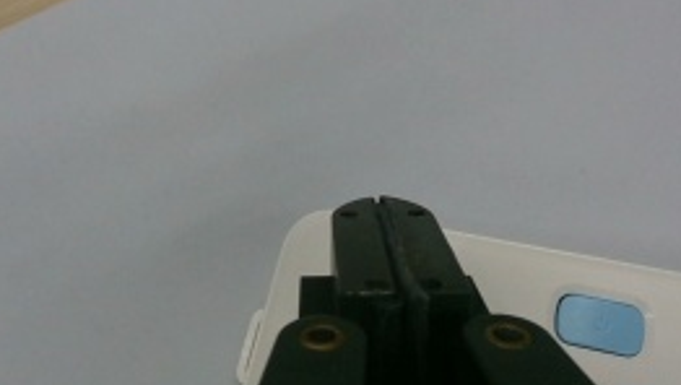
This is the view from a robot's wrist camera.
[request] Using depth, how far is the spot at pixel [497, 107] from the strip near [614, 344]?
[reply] around 8.4 centimeters
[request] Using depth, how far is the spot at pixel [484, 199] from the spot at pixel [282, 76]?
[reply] around 8.0 centimeters
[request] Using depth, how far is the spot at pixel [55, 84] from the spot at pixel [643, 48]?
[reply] around 20.3 centimeters
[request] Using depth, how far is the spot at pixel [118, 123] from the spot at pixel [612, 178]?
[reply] around 16.0 centimeters
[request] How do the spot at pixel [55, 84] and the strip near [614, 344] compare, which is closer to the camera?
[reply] the strip near [614, 344]
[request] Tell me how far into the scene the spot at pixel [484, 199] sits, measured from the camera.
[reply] around 16.8 centimeters
